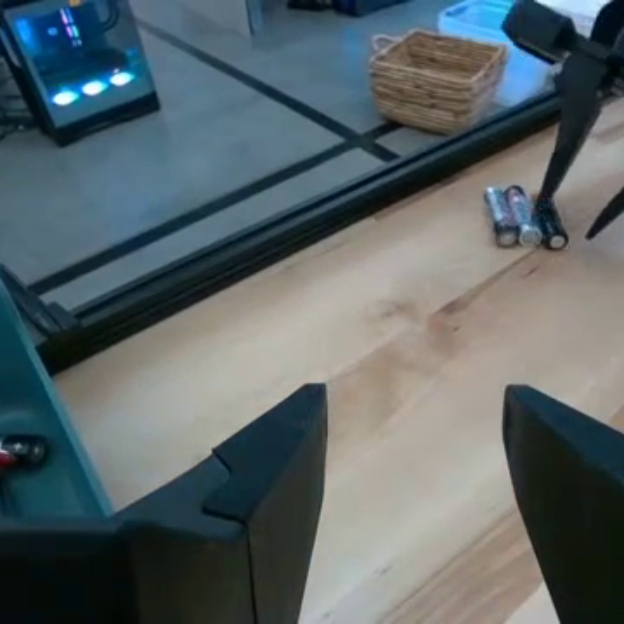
Along the approach direction, how far must the gripper still advance to reach the battery at (505,222) in mm? About 253 mm
Please say if the battery at (505,222) is on the left or right of the tool. Right
